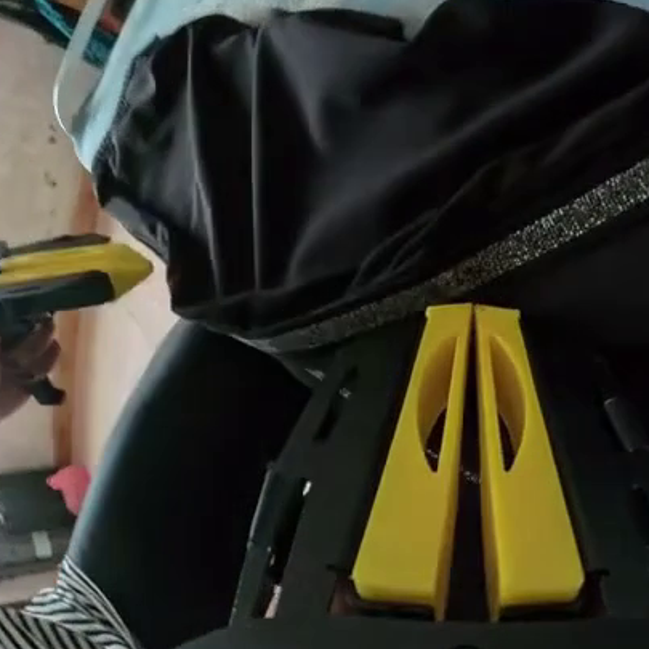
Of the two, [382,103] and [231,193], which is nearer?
[382,103]

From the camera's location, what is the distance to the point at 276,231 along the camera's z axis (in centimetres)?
33.5

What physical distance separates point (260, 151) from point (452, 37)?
17.8 cm

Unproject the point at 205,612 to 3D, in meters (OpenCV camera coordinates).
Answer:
(-0.137, 0.280, 0.405)

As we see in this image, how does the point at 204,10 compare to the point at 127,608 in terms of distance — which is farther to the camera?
the point at 204,10

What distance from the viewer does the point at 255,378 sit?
0.423 meters

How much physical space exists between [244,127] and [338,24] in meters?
0.130

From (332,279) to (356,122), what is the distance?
0.105 metres

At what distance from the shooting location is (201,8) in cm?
63.1

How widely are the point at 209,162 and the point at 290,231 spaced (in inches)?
5.20

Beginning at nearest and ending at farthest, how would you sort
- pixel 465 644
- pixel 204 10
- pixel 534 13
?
1. pixel 465 644
2. pixel 534 13
3. pixel 204 10

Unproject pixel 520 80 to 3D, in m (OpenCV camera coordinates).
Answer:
(0.094, -0.129, 0.199)

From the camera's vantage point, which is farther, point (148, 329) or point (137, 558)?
point (148, 329)

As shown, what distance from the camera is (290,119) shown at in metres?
0.337

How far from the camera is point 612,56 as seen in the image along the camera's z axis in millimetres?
155

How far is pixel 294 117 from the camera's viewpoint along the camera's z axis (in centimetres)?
33.5

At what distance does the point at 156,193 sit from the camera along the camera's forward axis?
20.04 inches

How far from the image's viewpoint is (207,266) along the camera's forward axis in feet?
1.375

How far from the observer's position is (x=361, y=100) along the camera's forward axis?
277 mm

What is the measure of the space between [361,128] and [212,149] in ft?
0.583

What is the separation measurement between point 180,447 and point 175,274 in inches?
6.26

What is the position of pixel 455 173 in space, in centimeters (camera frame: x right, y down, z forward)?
(6.6, -8.0, 22.2)

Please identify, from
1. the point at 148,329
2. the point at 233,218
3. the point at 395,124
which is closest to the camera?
the point at 395,124
